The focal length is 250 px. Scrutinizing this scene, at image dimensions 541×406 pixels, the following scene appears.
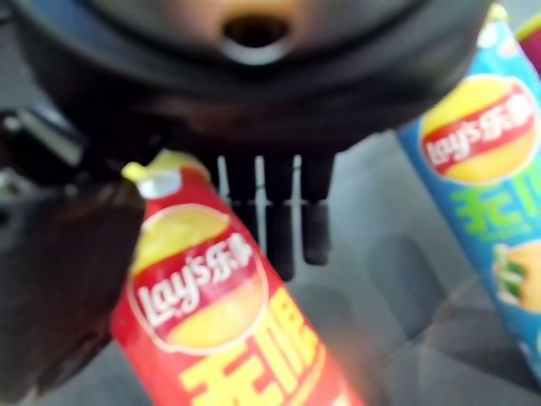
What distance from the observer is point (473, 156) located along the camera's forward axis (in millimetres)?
114

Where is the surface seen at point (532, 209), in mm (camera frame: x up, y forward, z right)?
(1, 107, 111)

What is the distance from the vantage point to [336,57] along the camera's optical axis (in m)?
0.044

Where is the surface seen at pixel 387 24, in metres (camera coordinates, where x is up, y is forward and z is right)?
(0.030, 0.041, 0.019)

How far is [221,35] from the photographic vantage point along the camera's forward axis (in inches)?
1.63

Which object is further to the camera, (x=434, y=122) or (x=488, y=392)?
(x=488, y=392)

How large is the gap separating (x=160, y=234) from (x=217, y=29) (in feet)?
0.193

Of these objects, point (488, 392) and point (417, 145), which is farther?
point (488, 392)

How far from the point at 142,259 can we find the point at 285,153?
57 millimetres

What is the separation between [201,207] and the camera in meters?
0.085

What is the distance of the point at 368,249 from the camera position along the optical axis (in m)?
0.241

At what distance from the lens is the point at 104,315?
0.075m

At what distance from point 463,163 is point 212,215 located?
0.378 ft

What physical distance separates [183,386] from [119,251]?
0.042 metres

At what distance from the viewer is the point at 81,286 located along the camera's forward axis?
0.062 m

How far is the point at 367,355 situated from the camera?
0.222 metres

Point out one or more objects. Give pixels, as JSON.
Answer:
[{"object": "blue chip can", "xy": [482, 187]}, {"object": "red chip can", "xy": [221, 321]}]

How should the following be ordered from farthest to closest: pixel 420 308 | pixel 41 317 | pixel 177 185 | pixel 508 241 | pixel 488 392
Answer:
pixel 420 308, pixel 488 392, pixel 508 241, pixel 177 185, pixel 41 317
